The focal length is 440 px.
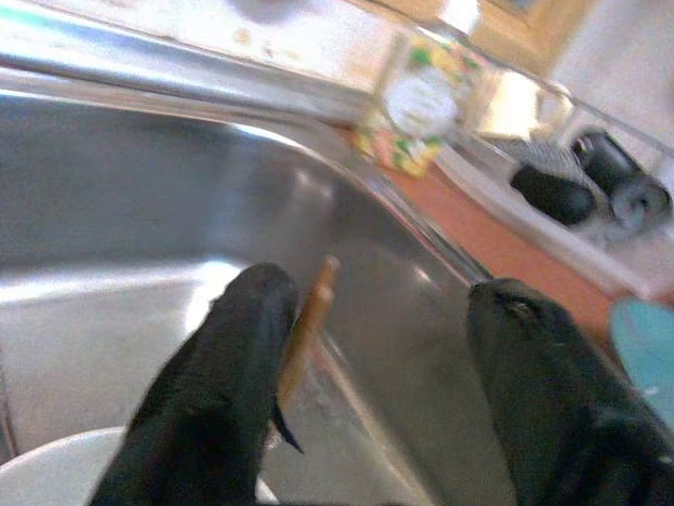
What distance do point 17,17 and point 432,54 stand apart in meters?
0.293

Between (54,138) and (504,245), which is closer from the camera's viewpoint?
(54,138)

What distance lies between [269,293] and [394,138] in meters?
0.332

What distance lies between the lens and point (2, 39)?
272mm

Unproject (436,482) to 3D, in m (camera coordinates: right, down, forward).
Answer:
(0.070, 0.161, 0.305)

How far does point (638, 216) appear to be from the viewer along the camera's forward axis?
1.711 feet

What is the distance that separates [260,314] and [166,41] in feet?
1.125

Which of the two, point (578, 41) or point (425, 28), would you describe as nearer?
point (425, 28)

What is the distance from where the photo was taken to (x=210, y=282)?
39.2cm

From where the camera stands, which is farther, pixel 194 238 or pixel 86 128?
pixel 194 238

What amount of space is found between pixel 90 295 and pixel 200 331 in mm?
313

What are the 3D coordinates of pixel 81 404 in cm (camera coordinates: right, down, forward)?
(-16.6, 9.8, 28.4)

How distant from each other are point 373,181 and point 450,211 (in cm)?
8.3

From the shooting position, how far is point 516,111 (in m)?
0.482

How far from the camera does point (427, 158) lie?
415 millimetres

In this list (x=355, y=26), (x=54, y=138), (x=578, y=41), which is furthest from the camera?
(x=578, y=41)

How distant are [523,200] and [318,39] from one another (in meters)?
0.254

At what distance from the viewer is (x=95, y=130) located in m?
0.279

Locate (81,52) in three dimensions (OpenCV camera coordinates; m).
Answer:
(-0.175, -0.137, 0.299)

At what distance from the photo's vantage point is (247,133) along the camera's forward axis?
1.114 ft

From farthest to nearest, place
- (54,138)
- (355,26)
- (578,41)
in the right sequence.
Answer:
(578,41)
(355,26)
(54,138)

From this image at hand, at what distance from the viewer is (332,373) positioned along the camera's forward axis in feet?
1.217

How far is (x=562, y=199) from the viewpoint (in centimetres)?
39.4
